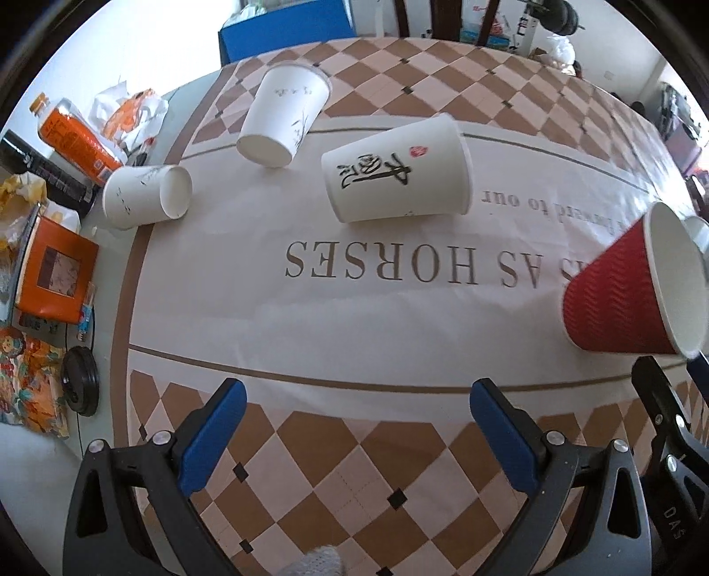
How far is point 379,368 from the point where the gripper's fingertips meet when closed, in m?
0.05

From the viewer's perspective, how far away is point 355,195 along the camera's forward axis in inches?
6.37

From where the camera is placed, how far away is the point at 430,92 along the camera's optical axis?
0.777 ft

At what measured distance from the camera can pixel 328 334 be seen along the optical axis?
0.19 metres

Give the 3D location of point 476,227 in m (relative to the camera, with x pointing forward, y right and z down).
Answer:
(0.195, 0.096, -0.058)

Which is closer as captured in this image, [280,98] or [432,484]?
[432,484]

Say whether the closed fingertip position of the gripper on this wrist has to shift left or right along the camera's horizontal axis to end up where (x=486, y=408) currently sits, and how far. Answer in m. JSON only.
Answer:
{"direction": "right", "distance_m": 0.053}

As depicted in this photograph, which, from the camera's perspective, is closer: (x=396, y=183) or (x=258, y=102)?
(x=396, y=183)

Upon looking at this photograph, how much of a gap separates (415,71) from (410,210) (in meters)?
0.25

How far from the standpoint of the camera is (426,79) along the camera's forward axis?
24.4cm

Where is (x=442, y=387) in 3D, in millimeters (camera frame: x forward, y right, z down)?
(173, 59, 59)

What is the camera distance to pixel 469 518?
0.472 feet

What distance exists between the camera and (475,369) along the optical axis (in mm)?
172

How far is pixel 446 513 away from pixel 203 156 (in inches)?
16.50

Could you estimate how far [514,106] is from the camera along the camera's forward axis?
225mm

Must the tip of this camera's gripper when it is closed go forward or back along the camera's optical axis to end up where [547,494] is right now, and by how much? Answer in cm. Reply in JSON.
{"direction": "back", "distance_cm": 8.9}

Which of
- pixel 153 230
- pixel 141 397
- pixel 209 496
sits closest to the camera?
pixel 209 496

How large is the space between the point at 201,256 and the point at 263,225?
0.07m

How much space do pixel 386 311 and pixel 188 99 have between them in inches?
18.55

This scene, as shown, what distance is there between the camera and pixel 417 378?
0.577 ft

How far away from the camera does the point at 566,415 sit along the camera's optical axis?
0.501 feet

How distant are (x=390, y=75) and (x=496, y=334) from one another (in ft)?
1.04

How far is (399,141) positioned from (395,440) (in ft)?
0.64

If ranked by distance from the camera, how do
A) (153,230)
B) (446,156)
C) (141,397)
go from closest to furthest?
(446,156) → (141,397) → (153,230)

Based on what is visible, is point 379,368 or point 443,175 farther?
point 379,368

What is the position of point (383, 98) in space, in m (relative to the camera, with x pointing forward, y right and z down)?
(0.239, 0.031, -0.223)

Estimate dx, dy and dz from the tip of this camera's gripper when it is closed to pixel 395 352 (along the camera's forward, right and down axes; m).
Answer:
(0.051, 0.028, 0.001)
